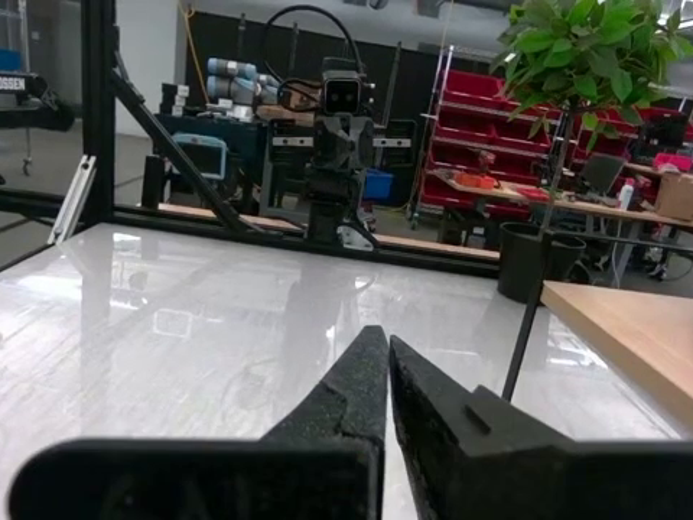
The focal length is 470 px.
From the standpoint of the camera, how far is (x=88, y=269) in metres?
0.568

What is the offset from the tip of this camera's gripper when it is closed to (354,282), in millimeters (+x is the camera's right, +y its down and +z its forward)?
(3, 13, 563)

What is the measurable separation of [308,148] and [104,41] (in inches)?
13.14

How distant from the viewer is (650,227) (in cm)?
364.7

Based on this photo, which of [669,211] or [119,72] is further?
[669,211]

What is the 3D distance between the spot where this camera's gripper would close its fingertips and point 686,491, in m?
0.075

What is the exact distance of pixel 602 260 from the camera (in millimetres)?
3858

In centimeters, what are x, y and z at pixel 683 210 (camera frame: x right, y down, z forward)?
(236.8, -35.0, 332.2)

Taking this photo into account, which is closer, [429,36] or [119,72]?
[119,72]

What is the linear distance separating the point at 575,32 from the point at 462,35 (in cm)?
396.0

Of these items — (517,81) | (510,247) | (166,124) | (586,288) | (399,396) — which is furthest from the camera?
(166,124)

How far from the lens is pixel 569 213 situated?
3223 mm

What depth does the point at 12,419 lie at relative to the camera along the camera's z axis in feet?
1.025

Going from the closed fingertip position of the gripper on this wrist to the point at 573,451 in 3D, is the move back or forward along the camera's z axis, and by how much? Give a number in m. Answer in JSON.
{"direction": "back", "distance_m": 0.074}

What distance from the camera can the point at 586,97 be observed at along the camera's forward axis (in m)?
0.553

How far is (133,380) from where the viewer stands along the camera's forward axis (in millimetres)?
375

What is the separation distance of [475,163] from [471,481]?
167.91 inches

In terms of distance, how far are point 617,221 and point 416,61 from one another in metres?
2.083

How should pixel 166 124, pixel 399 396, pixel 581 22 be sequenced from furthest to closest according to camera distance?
pixel 166 124 > pixel 581 22 > pixel 399 396

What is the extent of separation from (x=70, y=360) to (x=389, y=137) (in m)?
0.432

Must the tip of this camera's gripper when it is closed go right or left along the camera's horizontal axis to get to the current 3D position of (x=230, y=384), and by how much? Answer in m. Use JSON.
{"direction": "left", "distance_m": 0.107}

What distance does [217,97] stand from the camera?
2931 mm

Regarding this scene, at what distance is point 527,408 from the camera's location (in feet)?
1.429

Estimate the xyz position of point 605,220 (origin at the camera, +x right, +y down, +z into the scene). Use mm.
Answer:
(1879, -288, 3429)

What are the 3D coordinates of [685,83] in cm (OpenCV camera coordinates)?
(297.3, -155.6, 415.7)

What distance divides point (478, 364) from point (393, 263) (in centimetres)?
30.2

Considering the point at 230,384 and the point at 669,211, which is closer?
the point at 230,384
